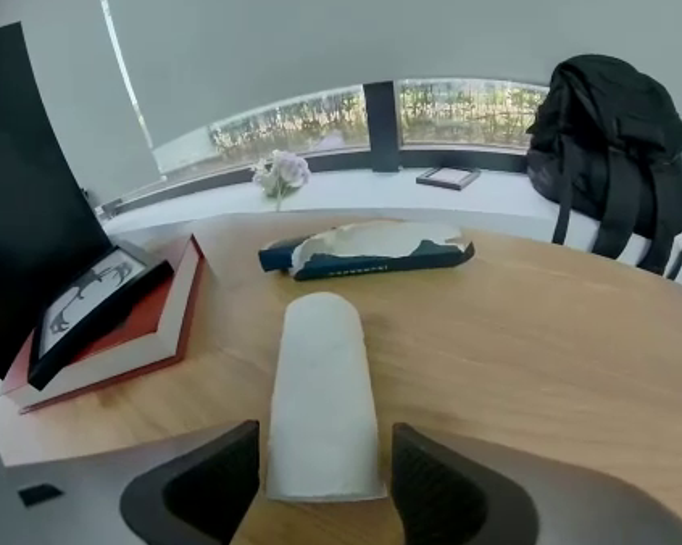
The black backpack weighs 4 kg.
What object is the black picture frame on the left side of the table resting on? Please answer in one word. Book
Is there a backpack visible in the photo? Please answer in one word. Yes
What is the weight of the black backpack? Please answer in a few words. 4 kg
depth of pixel [341, 252]
Reply in plain English. Its depth is about 19.2 cm.
Please report how much more distance separates the camera from pixel [187, 102] than from pixel [318, 353]. Reply in plain English. I'd say 52.0 cm.
what depth is pixel [286, 328] at
Reply in plain English. Roughly 12.8 cm from the viewpoint.
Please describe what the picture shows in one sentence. The picture shows a wooden table holding a white object with a rounded end, a dark blue item with a torn-looking pale covering, and a framed picture on a red book, with a flower, a small frame and a black backpack near the windows behind it.
Camera distance of the point @ [323, 373]? Reply in plain English. 9.2 cm from the camera.
